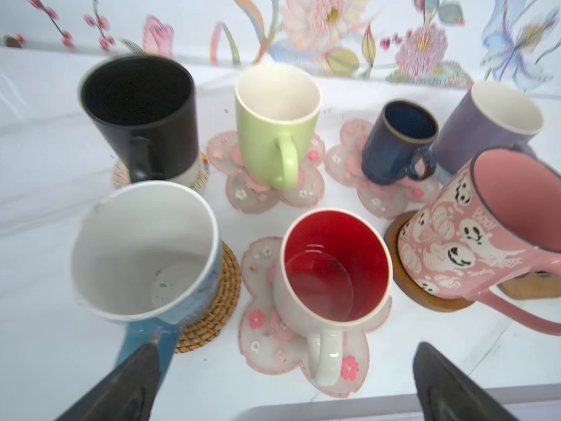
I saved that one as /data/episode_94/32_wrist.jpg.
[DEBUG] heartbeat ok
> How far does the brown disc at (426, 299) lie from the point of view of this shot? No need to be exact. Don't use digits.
two hundred sixty-seven millimetres
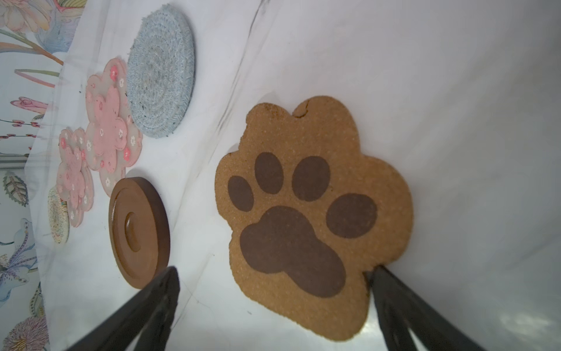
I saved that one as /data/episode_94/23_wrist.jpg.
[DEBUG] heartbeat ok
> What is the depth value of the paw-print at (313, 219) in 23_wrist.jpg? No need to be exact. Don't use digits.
one hundred five millimetres
